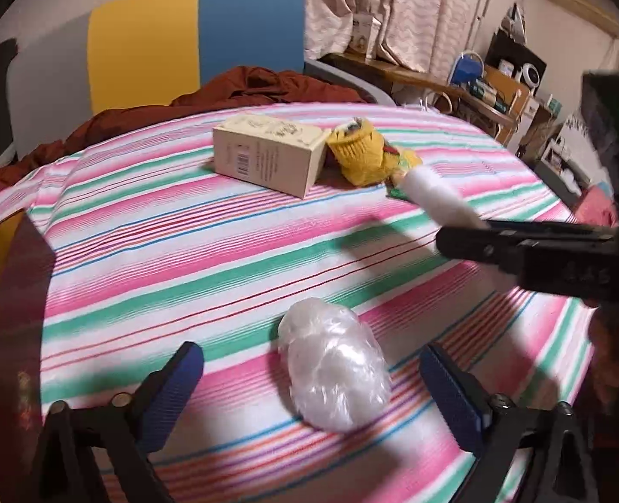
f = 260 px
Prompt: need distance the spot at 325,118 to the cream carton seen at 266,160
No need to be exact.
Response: ~202 millimeters.

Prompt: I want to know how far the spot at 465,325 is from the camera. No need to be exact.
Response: ~160 millimeters.

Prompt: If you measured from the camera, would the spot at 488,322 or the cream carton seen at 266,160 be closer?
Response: The spot at 488,322.

